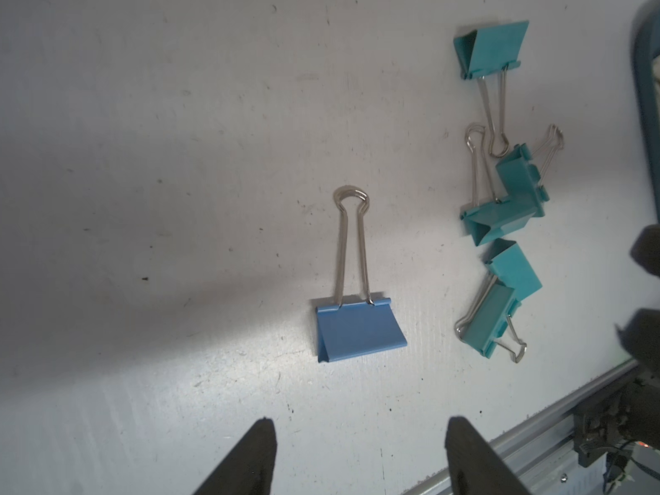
Does the TCP fall short of the blue binder clip located at <358, 329> after 7 inches along its heading?
Options: Yes | No
No
Could you tell me how far to the left or right the blue binder clip located at <358, 329> is from the fingers? Answer in inches.
right: 0.3 inches
